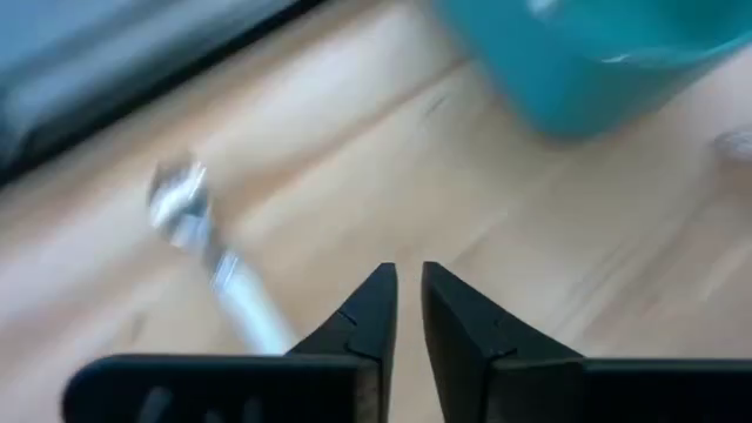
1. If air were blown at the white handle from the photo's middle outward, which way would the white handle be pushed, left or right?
Left.
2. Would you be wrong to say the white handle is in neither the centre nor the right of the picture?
No.
